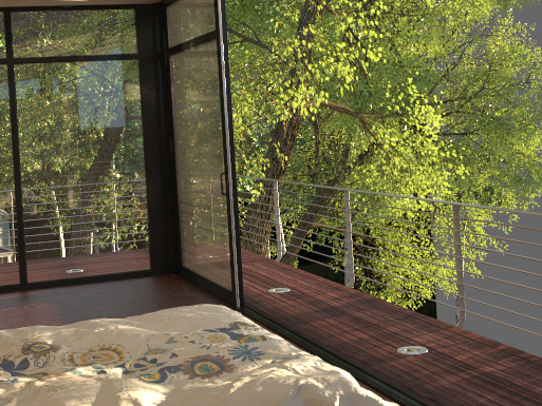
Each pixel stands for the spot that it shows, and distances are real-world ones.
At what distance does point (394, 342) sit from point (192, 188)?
2.72 meters

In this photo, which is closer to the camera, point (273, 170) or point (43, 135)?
point (43, 135)

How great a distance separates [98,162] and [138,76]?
87 centimetres

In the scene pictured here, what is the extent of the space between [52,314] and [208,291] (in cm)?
125

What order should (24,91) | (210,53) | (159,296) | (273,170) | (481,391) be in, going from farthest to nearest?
(273,170)
(24,91)
(159,296)
(210,53)
(481,391)

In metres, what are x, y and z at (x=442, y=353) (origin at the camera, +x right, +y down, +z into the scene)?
(0.94, 0.83, 5.31)

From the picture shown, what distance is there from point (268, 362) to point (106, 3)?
5.50 m

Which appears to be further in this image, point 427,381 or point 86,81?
point 86,81

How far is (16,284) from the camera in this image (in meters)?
8.17

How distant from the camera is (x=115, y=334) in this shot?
3498 millimetres

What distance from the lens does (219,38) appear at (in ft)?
22.0

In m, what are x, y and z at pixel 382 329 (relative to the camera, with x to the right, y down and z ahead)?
(0.69, 0.78, 5.97)

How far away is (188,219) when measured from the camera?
801 centimetres

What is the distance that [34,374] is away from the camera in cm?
317

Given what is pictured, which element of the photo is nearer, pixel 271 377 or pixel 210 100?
pixel 271 377

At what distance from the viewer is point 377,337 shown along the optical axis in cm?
576

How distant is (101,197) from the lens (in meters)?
8.38

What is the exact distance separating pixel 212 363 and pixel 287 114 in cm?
729

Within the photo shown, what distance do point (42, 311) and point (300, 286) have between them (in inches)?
79.8

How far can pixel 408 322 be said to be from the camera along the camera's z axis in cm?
613

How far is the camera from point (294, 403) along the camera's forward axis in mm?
2667

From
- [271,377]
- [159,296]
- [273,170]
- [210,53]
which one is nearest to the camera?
[271,377]

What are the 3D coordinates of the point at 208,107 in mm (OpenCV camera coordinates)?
(-481, -740, 7137)
